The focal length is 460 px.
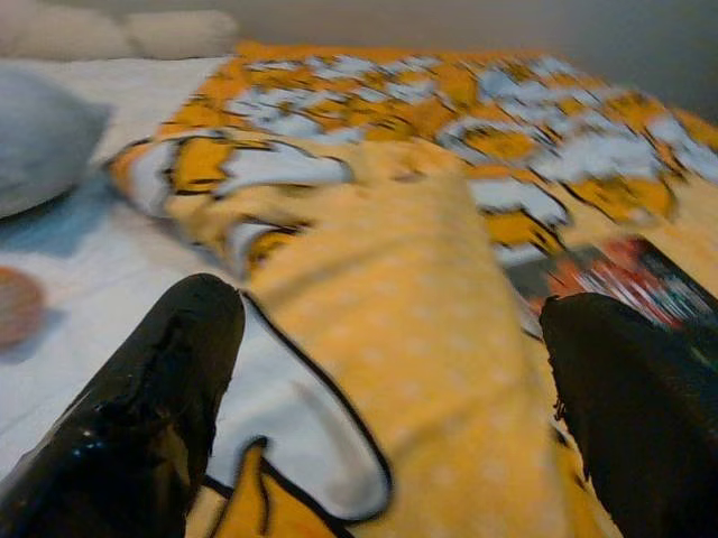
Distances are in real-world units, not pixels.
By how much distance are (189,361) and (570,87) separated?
1038 mm

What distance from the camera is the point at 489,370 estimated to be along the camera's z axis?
0.260m

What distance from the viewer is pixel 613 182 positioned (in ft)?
1.768

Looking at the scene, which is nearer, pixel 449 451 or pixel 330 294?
pixel 449 451

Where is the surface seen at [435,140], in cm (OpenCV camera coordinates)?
(11.6, -18.3, 67.1)

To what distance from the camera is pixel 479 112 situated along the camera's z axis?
2.571 feet

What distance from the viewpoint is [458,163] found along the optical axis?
17.62 inches

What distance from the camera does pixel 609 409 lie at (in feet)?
0.255

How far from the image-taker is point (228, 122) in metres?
0.752

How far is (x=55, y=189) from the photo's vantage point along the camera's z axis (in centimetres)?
45.2

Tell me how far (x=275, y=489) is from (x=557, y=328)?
208 mm

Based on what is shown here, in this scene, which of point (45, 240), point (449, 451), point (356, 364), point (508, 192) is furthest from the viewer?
point (508, 192)

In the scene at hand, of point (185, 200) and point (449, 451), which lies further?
point (185, 200)

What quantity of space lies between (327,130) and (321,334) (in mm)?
482

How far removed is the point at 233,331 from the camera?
9.5 cm

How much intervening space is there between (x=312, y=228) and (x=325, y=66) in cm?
81.6

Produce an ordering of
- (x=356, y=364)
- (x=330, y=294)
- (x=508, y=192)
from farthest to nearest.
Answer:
(x=508, y=192) > (x=330, y=294) > (x=356, y=364)

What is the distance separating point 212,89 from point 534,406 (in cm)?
86.5

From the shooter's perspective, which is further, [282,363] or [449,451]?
[282,363]

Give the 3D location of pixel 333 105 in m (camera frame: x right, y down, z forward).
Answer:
(-0.040, -0.271, 0.774)

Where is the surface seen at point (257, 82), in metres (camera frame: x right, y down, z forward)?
(-0.206, -0.379, 0.943)

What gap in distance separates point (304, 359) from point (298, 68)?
906mm

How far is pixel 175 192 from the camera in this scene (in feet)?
1.343
